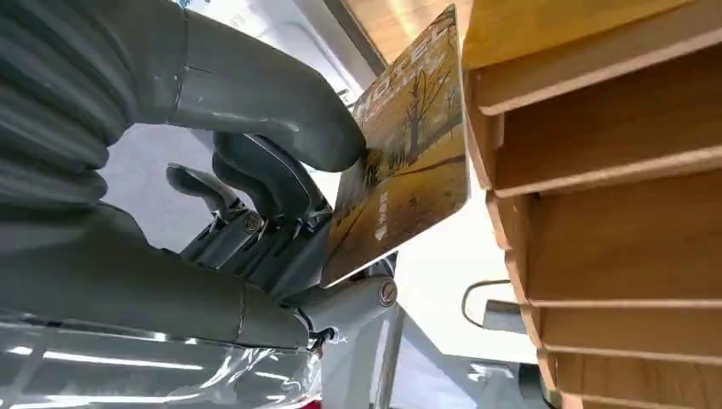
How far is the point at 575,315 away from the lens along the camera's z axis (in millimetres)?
148

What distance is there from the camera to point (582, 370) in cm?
15.6

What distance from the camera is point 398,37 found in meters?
0.166

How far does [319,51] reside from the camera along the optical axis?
0.488 feet

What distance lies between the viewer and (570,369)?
0.520 feet

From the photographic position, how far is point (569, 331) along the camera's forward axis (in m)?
0.146

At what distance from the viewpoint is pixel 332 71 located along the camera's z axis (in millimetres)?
155

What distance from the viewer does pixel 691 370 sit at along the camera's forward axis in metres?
0.140
